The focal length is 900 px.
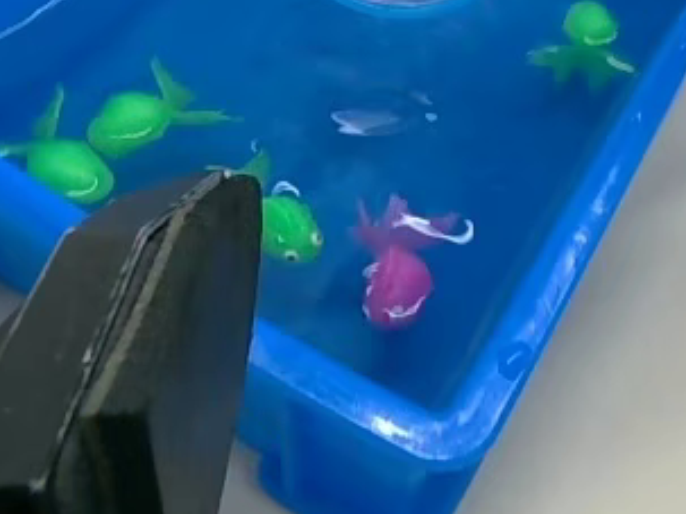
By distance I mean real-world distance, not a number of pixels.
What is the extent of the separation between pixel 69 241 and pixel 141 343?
0.58 inches

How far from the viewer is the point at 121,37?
0.884ft

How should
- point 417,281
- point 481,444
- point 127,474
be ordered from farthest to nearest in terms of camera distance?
point 417,281
point 481,444
point 127,474

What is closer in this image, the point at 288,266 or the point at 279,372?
the point at 279,372

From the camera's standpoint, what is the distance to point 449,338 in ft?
0.729

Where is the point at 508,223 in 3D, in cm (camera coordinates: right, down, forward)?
(4.5, -0.9, 24.1)

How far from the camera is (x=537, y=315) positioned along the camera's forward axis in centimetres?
16.1

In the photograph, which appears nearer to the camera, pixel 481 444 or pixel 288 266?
pixel 481 444

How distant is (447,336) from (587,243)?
0.059 metres

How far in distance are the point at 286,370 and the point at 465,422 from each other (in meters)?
0.031

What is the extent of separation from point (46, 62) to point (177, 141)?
0.045 metres

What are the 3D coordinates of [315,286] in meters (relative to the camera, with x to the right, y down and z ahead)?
(-0.006, 0.007, 0.225)

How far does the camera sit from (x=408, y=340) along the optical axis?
8.71 inches

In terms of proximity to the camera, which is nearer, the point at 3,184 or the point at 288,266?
the point at 3,184

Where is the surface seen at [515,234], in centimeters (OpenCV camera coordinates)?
(4.6, -0.6, 23.9)

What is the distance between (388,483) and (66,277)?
10.9 cm

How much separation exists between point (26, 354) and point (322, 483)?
0.125 metres

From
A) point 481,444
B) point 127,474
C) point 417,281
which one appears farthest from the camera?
point 417,281

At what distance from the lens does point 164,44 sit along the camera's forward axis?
0.269m

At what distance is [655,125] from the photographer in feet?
0.622

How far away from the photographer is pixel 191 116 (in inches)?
9.80

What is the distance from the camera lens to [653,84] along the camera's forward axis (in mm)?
194

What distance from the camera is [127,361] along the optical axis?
0.064 meters
